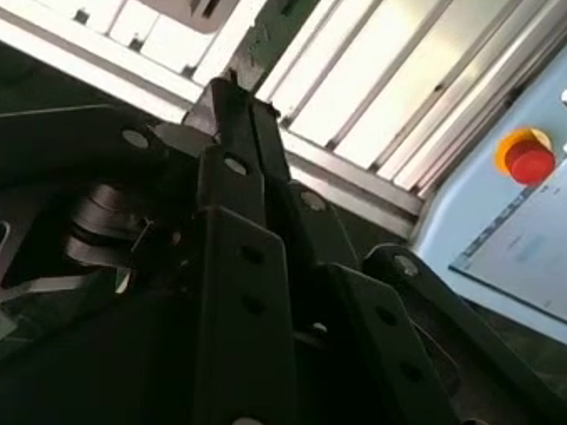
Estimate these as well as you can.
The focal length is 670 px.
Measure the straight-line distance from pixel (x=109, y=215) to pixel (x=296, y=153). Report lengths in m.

I get 0.390 metres.

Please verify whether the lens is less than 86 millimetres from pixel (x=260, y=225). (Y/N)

N

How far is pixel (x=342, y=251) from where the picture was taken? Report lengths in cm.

Its depth is about 12.3 centimetres.

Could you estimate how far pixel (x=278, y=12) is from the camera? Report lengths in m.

Approximately 0.177 metres.

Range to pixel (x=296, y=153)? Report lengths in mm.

It's roughly 495 millimetres from the lens.

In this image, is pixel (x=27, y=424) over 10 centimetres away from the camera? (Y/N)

N

